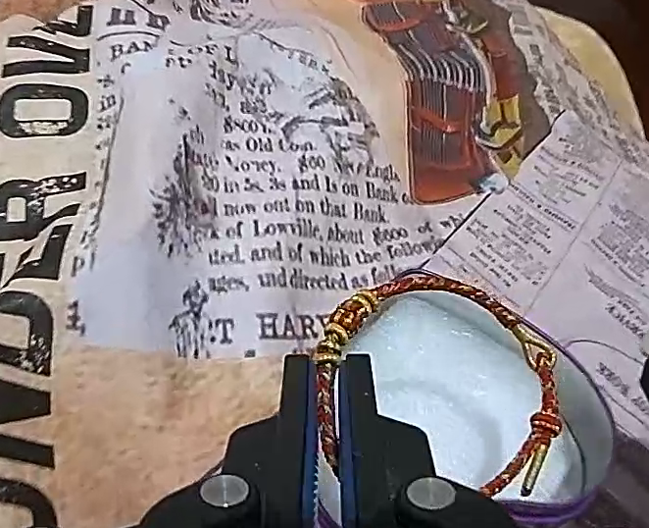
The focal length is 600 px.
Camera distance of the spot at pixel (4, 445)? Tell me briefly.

Estimated at 5.9 inches.

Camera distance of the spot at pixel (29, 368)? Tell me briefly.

Estimated at 6.8 inches.

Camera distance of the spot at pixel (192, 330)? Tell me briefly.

Estimated at 8.3 inches.

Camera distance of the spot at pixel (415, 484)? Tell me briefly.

Estimated at 3.2 inches.

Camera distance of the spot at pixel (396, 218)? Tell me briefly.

Estimated at 10.6 inches.

